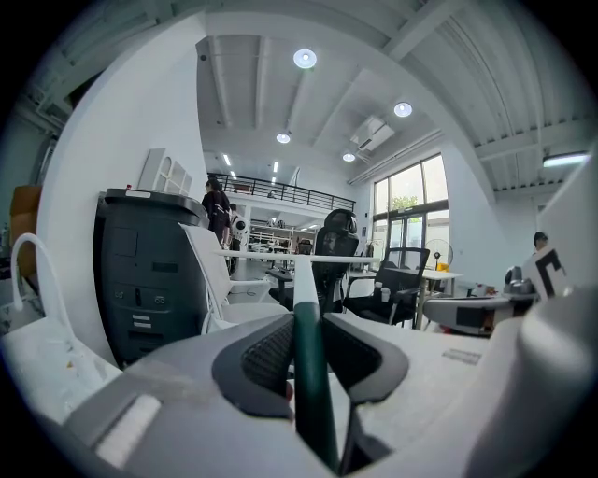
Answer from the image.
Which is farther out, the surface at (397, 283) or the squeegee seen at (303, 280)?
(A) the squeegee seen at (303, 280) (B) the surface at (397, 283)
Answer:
(B) the surface at (397, 283)
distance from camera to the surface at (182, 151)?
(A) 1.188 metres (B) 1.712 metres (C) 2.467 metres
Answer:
(B) 1.712 metres
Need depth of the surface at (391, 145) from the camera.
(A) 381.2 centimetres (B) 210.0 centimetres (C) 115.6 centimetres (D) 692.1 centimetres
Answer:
(A) 381.2 centimetres
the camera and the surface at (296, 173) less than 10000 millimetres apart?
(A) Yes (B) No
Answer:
(A) Yes
